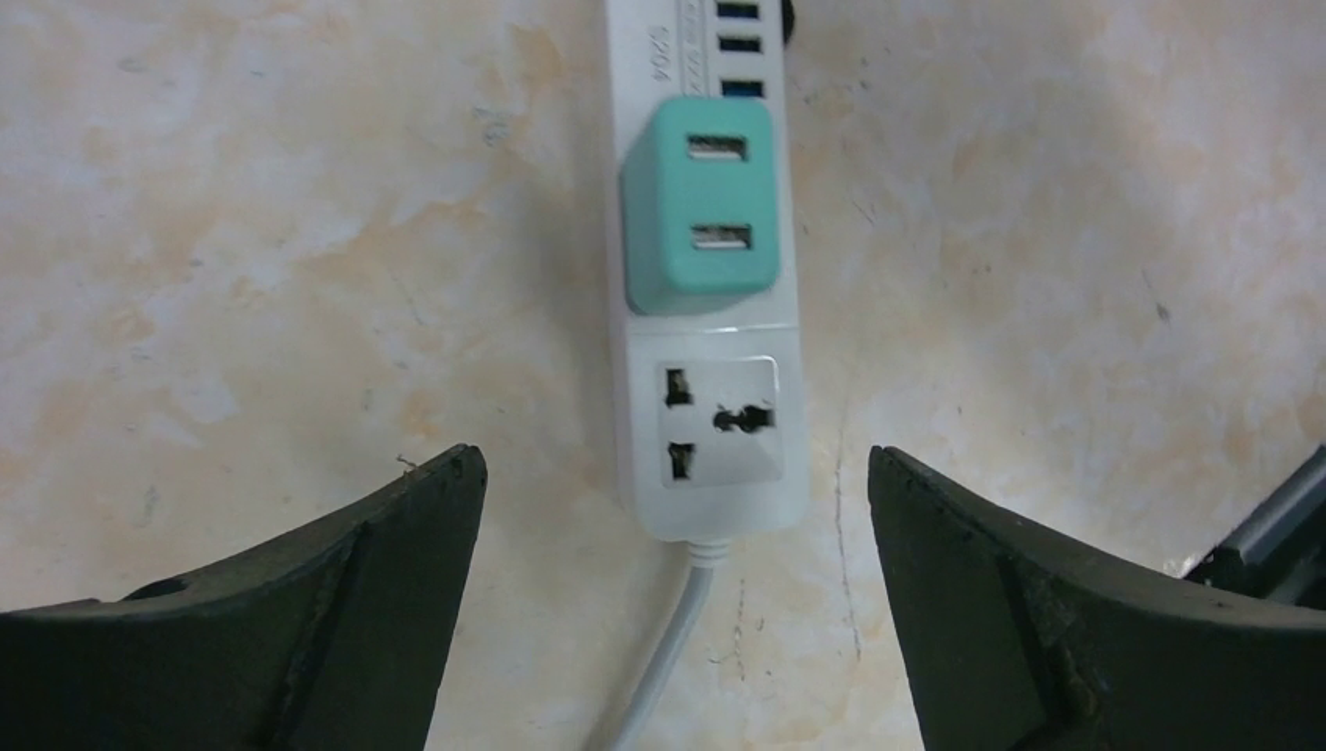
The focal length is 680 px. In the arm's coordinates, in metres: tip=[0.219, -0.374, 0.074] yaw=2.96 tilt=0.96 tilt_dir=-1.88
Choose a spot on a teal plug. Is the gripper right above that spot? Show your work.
Teal plug: at (698, 171)
Going straight down, the gripper lands at: (653, 457)
Offset right in the image ≈ 0.001 m
Offset up in the image ≈ 0.058 m
Image right, in the arm's axes = (cos(yaw), sin(yaw)) = (cos(2.96), sin(2.96)) = (-0.984, 0.181)
Image up, in the arm's axes = (-sin(yaw), cos(yaw)) = (-0.181, -0.984)
Move = offset right × image right + offset up × image up = 0.001 × (-0.984, 0.181) + 0.058 × (-0.181, -0.984) = (-0.011, -0.057) m
Goal = tip + move = (0.219, -0.374) + (-0.011, -0.057) = (0.208, -0.431) m
Length of the move = √((-0.011)² + (-0.057)²) = 0.058 m
Lined up (within 0.02 m)? 0.058 ≥ 0.02, so no
